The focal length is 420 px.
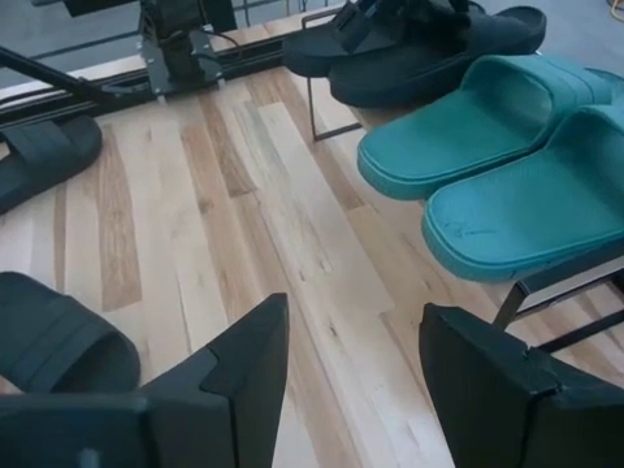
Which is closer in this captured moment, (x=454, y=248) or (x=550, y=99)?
(x=454, y=248)

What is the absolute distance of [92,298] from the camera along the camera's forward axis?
496mm

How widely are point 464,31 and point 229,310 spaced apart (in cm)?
37.5

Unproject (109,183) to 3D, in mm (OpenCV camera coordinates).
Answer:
(-297, -74, 620)

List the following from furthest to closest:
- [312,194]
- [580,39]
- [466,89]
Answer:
[580,39] → [312,194] → [466,89]

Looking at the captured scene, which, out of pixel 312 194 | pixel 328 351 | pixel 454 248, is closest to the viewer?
pixel 454 248

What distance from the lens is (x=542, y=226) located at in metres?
0.29

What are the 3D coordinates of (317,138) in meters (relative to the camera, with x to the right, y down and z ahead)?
(0.009, -0.145, 0.644)

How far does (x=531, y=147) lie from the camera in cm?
34.0

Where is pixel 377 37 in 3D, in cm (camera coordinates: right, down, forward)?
(7.3, -22.0, 47.0)

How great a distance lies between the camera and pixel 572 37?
2.32 m

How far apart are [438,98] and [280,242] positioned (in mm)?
245

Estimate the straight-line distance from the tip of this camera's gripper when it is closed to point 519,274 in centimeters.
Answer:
20.9

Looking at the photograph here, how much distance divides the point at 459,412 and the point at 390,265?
1.353 feet

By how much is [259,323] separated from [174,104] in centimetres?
72.8

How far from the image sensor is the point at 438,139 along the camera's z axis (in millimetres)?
357

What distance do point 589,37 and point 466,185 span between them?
265.9cm

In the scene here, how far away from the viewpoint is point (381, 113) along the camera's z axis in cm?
42.4

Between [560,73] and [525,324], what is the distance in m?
0.24

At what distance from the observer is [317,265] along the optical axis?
1.634 feet

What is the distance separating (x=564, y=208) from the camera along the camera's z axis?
29.8cm

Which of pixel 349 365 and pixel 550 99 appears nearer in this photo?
pixel 550 99

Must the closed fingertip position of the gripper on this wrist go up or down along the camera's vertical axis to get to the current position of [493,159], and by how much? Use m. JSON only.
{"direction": "up", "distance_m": 0.079}

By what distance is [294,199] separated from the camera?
0.57 metres

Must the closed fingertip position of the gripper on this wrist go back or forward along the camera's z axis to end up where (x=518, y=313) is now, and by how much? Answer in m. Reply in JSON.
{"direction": "forward", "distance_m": 0.171}

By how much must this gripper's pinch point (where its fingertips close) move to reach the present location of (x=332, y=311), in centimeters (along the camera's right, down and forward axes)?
(1.1, 6.5, 35.1)

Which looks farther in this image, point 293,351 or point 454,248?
point 293,351
